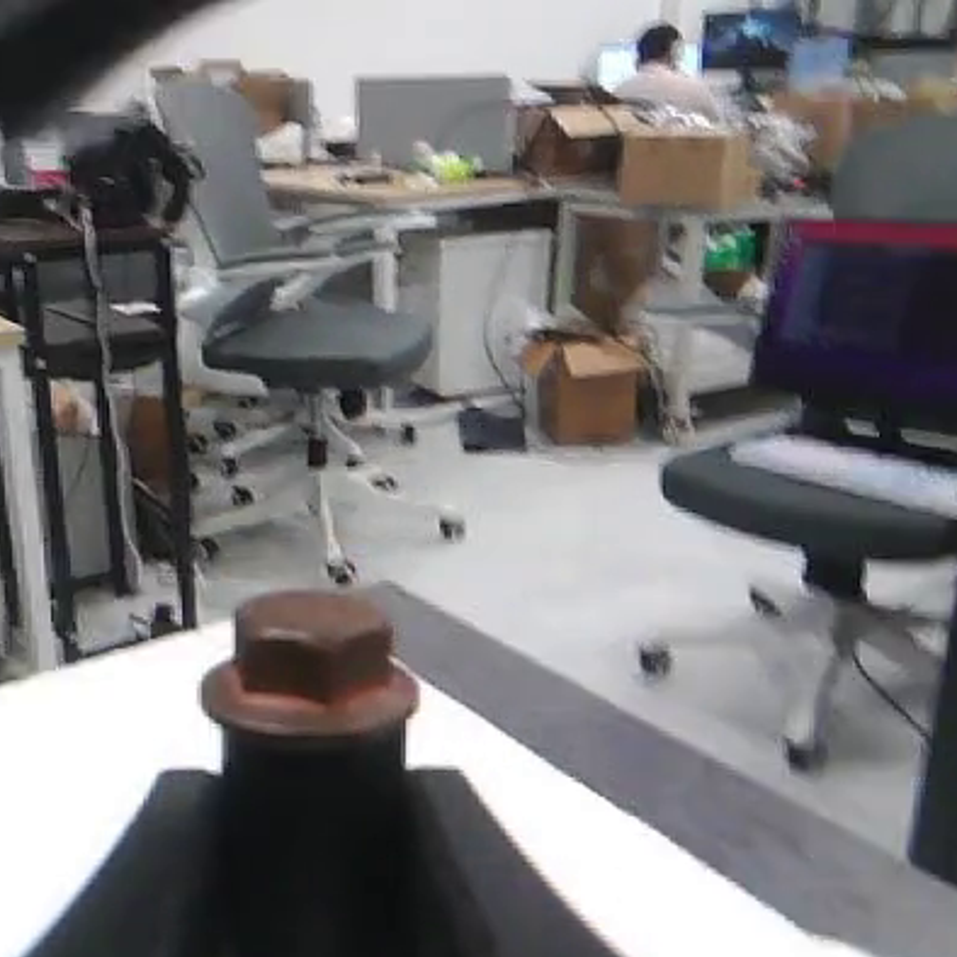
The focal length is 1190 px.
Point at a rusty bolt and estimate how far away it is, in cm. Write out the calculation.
Location: (312, 674)
Edge pixels: (219, 665), (397, 665)
Size in pixels = 397 - 219 = 178 px
Actual size ~ 1.7 cm
Depth = focal length * actual size / size in pixels = 1190 * 1.7 / 178 = 11.4 cm
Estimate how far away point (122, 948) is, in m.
0.083
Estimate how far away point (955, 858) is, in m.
1.352
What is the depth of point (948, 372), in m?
1.762
